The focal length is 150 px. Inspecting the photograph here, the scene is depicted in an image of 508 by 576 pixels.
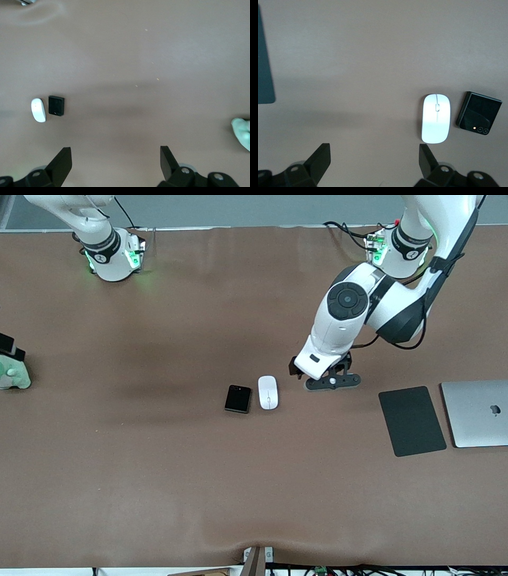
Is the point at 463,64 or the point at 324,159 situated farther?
the point at 463,64

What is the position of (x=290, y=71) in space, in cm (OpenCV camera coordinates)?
(-20.2, -5.1, 32.3)

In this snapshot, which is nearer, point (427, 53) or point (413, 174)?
point (427, 53)

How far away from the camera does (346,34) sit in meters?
0.312

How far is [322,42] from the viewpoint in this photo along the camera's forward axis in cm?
31.4

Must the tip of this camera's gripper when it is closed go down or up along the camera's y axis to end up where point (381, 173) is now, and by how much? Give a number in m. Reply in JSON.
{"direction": "down", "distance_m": 0.126}

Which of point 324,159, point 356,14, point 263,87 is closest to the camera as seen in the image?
point 324,159

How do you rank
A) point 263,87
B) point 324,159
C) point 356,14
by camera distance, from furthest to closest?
point 263,87 → point 356,14 → point 324,159

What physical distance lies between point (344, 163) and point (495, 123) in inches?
14.18

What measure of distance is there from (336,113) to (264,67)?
0.589ft

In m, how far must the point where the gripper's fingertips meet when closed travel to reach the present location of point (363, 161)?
0.217

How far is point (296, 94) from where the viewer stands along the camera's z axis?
1.084ft

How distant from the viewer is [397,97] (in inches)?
13.08

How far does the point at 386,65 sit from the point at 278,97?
248mm

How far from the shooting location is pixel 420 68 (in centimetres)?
32.3

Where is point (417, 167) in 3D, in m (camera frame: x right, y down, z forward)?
(0.080, 0.173, 0.359)

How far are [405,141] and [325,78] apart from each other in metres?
0.230

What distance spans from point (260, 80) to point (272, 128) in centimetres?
10.9

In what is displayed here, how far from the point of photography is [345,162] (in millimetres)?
355

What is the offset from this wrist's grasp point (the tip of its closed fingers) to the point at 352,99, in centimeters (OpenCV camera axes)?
(-5.9, -5.2, 16.9)

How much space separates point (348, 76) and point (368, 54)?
62mm

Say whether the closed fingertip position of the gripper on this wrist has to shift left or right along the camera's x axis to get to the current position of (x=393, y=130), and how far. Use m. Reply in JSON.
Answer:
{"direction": "right", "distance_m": 0.032}

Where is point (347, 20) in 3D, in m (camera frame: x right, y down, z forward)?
(-0.075, -0.154, 0.307)

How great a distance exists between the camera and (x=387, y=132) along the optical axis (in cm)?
34.5

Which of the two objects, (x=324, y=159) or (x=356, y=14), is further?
(x=356, y=14)

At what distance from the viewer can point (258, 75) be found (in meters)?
0.323

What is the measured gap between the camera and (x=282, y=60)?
1.046ft
